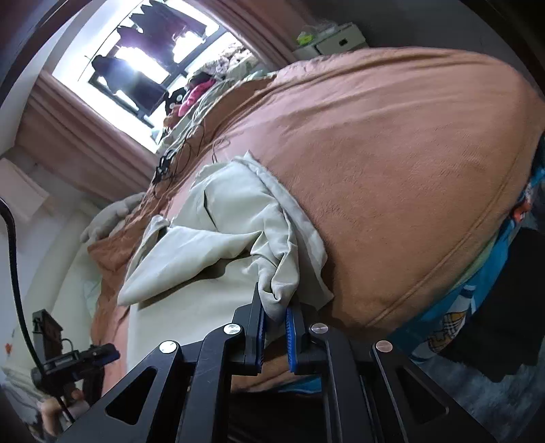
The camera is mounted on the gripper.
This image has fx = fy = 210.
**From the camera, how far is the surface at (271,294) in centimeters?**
10.2

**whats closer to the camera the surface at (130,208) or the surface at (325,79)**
surface at (325,79)

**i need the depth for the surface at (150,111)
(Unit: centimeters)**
152.7

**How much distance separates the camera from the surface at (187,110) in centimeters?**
151.6

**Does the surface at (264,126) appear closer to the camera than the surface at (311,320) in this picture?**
No

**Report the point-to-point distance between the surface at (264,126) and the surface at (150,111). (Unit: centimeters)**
193.1

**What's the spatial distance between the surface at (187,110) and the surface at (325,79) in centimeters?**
167.9

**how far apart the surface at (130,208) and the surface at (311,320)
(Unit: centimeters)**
159.0

